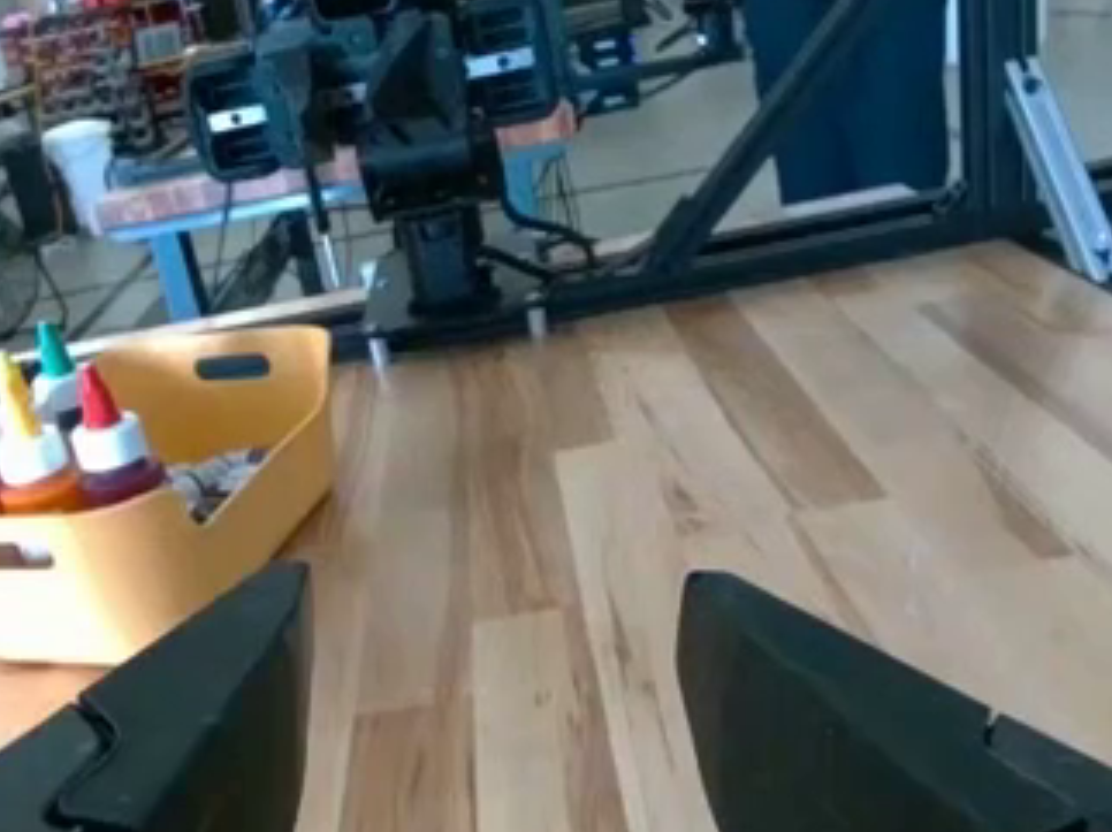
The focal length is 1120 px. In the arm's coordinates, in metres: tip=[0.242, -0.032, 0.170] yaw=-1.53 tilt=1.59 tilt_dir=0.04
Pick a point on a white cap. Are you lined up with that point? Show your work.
White cap: at (112, 450)
Going straight down, the gripper lands: below the image
Gap right in the image ≈ -0.149 m
Gap up in the image ≈ 0.320 m
Image right, in the arm's axes = (cos(yaw), sin(yaw)) = (cos(-1.53), sin(-1.53)) = (0.041, -0.999)
Image up, in the arm's axes = (-sin(yaw), cos(yaw)) = (0.999, 0.041)
Move = gap right * image right + gap up * image up = -0.149 * (0.041, -0.999) + 0.320 * (0.999, 0.041) = (0.314, 0.162) m
Goal = tip + move = (0.242, -0.032) + (0.314, 0.162) = (0.556, 0.130) m
Length of the move = sqrt(0.314^2 + 0.162^2) = 0.353 m
Lined up (within 0.02 m)? 0.353 >= 0.02, so no
